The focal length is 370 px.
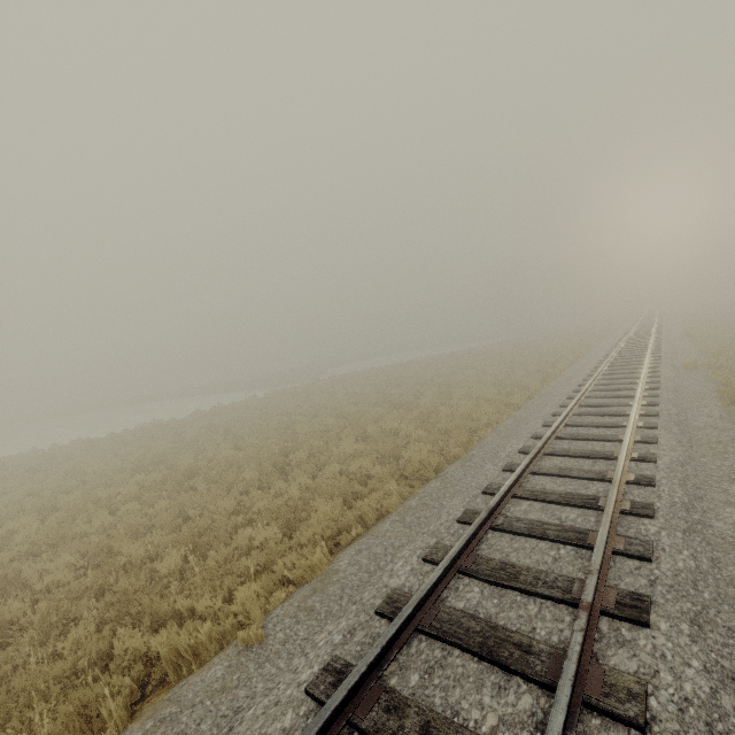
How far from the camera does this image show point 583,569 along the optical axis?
4.41m

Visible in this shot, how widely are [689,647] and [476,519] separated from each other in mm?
2536

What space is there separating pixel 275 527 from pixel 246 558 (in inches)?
32.6

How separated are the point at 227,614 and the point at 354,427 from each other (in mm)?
8759

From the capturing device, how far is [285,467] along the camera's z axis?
12039 mm

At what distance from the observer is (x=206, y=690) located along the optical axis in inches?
149

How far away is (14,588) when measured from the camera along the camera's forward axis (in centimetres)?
665

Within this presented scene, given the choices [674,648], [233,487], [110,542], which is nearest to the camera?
[674,648]

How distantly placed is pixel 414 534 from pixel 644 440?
556cm

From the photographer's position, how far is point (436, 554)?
509cm

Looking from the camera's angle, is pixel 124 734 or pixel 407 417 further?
pixel 407 417

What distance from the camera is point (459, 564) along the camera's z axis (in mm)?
4758

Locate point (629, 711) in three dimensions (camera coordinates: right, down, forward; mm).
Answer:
(1980, 2596, 2773)

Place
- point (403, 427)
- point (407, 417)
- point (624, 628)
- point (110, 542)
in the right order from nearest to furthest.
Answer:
point (624, 628) < point (110, 542) < point (403, 427) < point (407, 417)

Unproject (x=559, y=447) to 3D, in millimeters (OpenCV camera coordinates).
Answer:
(4376, 1816, 8359)

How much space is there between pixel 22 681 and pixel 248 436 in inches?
486

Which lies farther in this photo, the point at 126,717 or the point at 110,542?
the point at 110,542

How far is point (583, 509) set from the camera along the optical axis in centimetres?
569

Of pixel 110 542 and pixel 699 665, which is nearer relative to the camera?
pixel 699 665

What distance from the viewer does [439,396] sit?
60.3 ft

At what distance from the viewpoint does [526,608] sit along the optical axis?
397 centimetres
